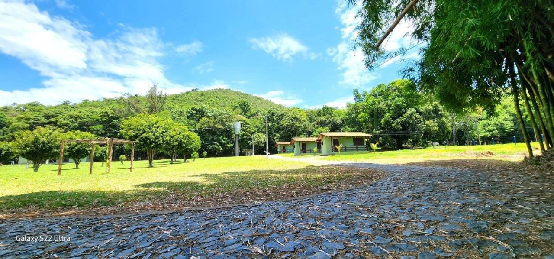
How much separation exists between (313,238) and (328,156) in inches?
842

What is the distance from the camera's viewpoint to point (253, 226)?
277 centimetres

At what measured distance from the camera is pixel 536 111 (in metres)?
6.41

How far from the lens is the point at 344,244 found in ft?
6.89

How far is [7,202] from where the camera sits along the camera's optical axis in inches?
190

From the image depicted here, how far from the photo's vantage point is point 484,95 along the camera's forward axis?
7.06 m

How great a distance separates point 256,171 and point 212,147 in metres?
34.2

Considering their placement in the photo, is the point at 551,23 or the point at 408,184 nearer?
the point at 551,23

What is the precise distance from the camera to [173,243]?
2334 mm

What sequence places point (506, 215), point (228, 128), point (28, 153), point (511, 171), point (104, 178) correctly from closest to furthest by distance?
1. point (506, 215)
2. point (511, 171)
3. point (104, 178)
4. point (28, 153)
5. point (228, 128)

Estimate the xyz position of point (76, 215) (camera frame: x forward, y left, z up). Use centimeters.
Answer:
(366, 337, -145)

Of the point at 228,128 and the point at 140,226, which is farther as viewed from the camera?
the point at 228,128

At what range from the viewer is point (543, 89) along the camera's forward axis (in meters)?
5.50

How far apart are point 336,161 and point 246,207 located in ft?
42.4

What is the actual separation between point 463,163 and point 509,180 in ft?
16.1

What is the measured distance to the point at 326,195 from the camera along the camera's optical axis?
4.46m

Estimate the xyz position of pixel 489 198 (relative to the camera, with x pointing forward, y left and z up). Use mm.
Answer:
(3420, -3347, -1086)

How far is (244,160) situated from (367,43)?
2059cm

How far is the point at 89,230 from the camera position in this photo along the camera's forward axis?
2.87 metres

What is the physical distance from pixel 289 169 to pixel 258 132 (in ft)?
126

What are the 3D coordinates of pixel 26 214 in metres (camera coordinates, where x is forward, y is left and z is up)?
(3.91, 4.50, -1.53)

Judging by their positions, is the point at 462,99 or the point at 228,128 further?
the point at 228,128

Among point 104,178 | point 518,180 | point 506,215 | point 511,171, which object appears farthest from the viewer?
point 104,178
